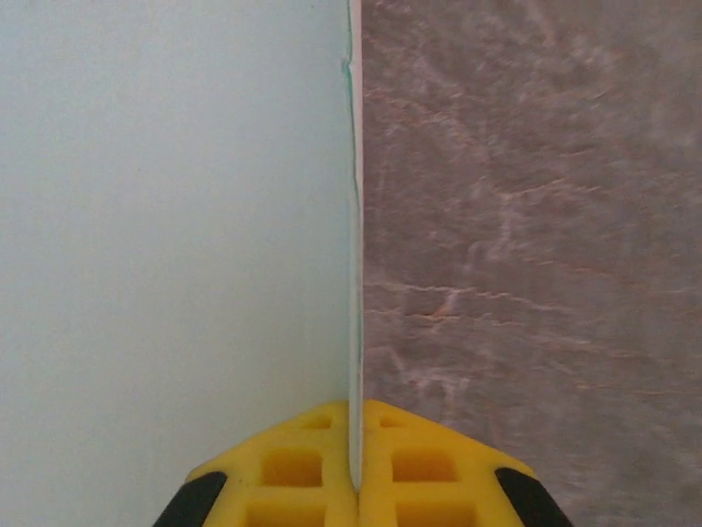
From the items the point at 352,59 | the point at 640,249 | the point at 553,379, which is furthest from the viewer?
the point at 640,249

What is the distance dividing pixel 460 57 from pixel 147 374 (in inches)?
5.89

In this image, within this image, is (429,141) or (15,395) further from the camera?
(429,141)

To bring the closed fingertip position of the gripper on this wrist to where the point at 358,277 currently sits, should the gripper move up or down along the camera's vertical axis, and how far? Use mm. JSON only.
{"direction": "up", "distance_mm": 30}

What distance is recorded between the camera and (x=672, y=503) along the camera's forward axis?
0.199 m

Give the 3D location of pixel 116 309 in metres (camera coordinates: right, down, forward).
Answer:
(-0.064, 0.013, 0.114)

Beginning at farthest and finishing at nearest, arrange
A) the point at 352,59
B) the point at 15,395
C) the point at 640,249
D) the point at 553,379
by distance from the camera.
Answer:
the point at 640,249 > the point at 553,379 > the point at 352,59 > the point at 15,395

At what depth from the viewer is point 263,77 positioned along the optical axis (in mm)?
130

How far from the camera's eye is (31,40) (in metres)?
0.109

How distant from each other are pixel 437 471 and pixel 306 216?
0.082 m

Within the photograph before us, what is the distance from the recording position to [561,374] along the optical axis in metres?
0.174

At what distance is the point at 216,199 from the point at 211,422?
0.063 metres

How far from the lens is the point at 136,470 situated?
114mm

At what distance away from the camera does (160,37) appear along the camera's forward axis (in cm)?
12.1

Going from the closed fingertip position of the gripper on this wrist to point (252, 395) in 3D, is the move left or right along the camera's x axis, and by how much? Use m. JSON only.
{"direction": "left", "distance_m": 0.030}

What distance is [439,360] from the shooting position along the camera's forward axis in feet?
0.501

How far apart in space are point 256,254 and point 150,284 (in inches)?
1.17

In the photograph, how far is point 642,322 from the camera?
194 mm

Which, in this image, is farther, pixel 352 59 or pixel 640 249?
pixel 640 249

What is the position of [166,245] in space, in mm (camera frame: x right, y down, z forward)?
(-52, -4, 118)

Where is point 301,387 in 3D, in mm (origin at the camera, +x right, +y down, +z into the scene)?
(-16, 38, 127)

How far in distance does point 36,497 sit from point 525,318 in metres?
0.163

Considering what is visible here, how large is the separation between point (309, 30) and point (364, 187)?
2.07 inches

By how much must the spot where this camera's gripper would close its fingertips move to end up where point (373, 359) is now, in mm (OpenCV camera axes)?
(6, -2, 50)

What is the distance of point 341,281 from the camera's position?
0.438 ft

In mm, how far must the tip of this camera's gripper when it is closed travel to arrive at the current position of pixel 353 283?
50

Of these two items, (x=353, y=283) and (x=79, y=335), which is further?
(x=353, y=283)
